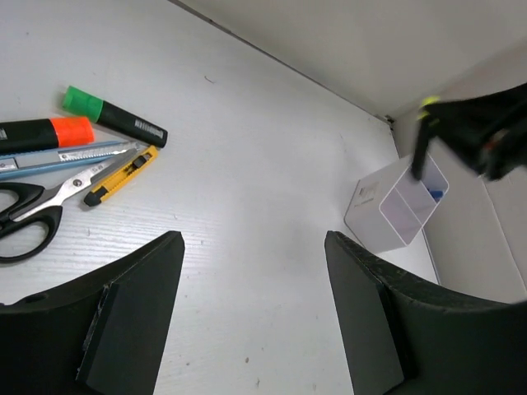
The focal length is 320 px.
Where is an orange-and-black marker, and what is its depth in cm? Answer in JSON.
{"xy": [35, 135], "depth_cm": 27.2}
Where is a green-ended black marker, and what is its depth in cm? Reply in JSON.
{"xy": [77, 102], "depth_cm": 30.6}
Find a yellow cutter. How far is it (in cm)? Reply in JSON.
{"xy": [121, 177], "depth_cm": 32.0}
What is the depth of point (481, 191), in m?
0.756
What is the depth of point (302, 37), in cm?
59.1
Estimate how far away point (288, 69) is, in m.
0.623
